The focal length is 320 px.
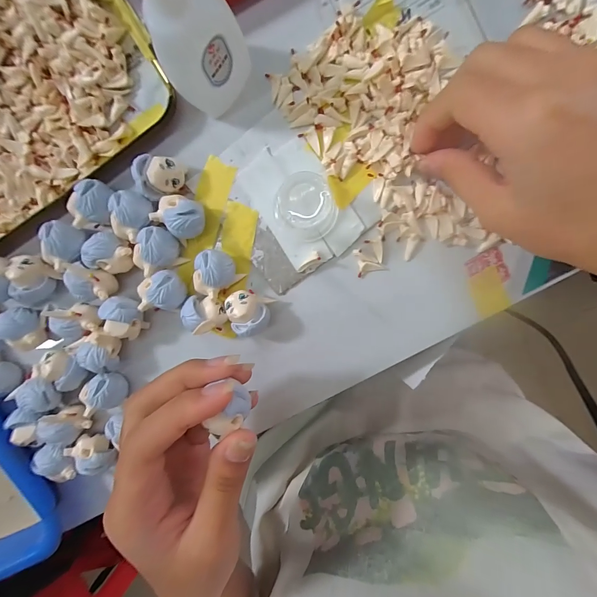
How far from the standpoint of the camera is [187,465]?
172 millimetres

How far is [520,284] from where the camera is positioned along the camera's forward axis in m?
0.196

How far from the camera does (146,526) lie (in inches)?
5.32

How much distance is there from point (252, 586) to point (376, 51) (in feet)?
1.244

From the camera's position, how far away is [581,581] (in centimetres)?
14.6

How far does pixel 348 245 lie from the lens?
19.5cm

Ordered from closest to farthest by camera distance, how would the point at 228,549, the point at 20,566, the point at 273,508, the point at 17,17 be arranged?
1. the point at 228,549
2. the point at 17,17
3. the point at 20,566
4. the point at 273,508

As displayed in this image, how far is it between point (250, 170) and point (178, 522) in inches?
7.29

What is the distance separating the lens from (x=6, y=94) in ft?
0.616

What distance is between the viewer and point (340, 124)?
0.186 meters

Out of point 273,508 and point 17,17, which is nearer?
point 17,17

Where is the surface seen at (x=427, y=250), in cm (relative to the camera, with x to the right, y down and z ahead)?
(7.8, -2.9, 19.6)

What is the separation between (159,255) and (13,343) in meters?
0.114

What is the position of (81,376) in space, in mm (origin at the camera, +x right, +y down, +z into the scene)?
(-138, 50, 206)

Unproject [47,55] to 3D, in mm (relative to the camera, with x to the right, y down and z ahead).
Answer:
(-142, -138, 183)

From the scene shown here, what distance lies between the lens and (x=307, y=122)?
0.609ft

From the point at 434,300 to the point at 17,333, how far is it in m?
0.259

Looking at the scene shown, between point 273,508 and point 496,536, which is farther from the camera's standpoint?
point 273,508

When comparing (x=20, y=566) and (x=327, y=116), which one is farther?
(x=20, y=566)

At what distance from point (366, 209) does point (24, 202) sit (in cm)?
20.6

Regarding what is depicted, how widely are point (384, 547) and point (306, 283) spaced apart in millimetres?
185

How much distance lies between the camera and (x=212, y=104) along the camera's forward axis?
7.06 inches

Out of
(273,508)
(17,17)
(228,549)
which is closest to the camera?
(228,549)
